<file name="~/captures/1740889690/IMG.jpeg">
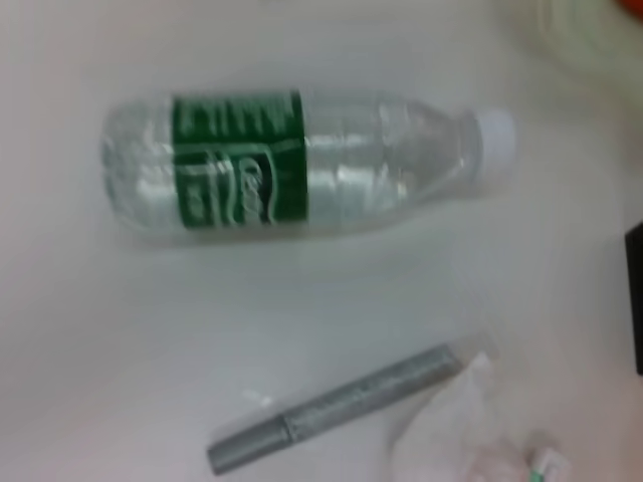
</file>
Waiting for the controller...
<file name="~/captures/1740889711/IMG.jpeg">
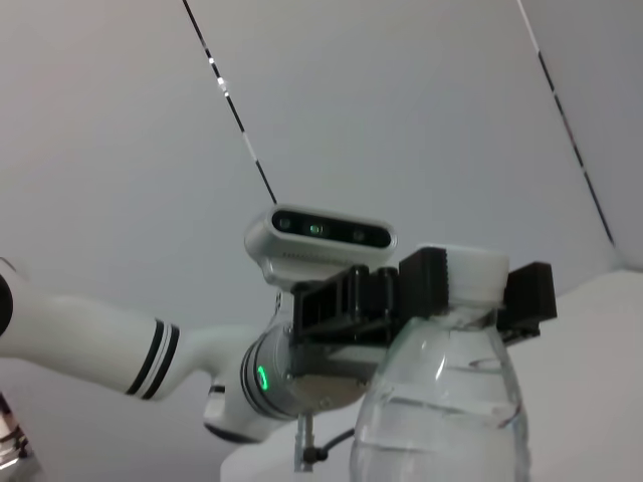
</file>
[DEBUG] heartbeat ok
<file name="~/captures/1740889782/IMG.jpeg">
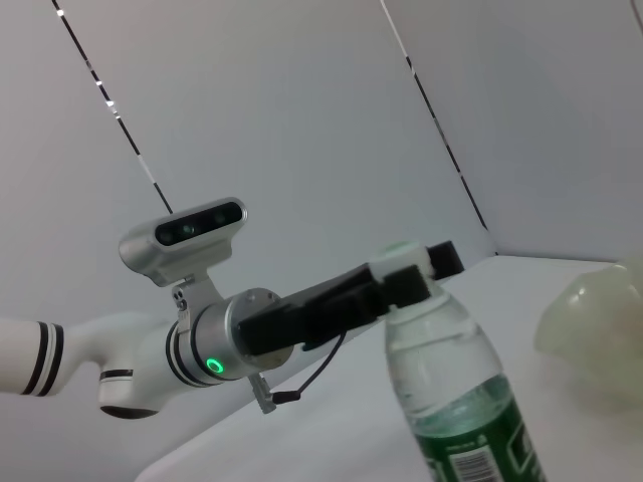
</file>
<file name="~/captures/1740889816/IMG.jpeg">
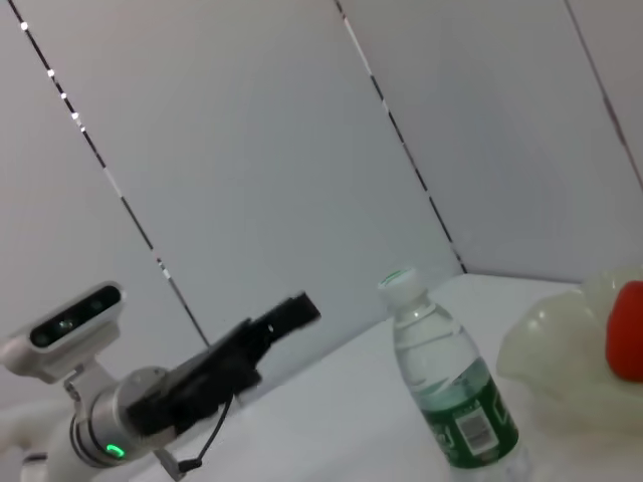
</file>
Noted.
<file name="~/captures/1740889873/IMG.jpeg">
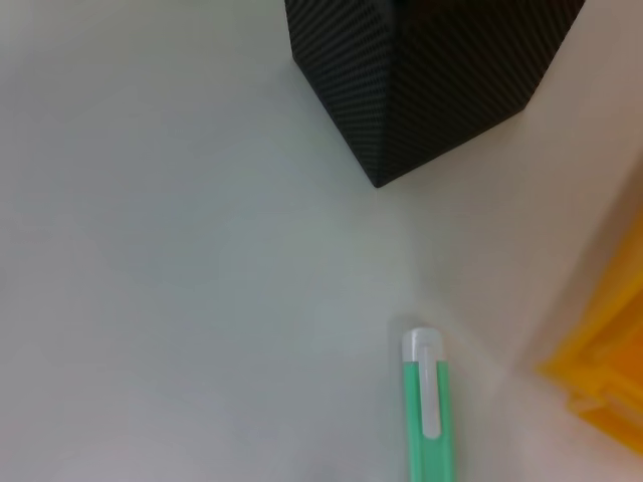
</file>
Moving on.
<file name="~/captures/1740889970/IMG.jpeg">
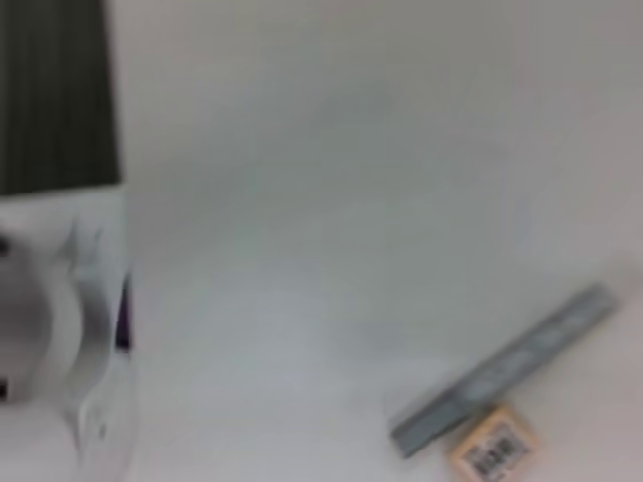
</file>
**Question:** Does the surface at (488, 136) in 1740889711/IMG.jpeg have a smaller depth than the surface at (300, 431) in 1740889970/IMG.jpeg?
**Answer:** No.

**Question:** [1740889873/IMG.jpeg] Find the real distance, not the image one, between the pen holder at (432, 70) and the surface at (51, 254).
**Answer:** 16.0 cm.

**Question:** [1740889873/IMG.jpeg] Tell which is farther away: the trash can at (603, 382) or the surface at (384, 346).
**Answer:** The surface at (384, 346).

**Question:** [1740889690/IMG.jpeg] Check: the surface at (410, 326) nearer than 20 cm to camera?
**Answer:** No.

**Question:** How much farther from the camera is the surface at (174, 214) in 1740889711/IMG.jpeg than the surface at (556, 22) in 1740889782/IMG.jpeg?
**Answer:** 17.1 cm.

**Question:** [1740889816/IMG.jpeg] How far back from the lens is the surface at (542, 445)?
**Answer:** 47.8 cm.

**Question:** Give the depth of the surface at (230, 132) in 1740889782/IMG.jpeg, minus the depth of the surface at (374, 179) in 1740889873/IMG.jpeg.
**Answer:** 57.9 cm.

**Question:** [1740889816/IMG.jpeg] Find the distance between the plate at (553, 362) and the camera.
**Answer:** 54.1 cm.

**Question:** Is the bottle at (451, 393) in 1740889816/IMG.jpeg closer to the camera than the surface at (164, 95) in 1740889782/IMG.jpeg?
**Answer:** Yes.

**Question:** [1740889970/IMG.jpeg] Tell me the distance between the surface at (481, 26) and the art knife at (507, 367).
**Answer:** 16.5 cm.

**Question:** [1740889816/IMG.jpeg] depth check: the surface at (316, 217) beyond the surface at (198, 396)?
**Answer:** Yes.

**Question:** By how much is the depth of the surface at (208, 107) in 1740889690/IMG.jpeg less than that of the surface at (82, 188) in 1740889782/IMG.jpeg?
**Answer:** 51.5 cm.

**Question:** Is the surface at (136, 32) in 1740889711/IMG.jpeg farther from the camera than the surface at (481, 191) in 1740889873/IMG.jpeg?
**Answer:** Yes.

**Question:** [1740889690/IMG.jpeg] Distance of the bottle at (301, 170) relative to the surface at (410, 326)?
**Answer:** 8.9 cm.

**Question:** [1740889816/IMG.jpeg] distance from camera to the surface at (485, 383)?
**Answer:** 43.7 cm.

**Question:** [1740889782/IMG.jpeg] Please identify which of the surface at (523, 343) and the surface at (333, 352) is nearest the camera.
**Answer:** The surface at (523, 343).

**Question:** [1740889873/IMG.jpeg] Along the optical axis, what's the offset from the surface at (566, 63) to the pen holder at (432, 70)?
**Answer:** -7.9 cm.

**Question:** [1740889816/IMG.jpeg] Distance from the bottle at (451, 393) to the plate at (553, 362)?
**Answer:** 15.5 cm.

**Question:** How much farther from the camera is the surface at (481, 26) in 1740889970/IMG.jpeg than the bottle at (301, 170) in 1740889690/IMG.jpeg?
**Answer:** 5.5 cm.

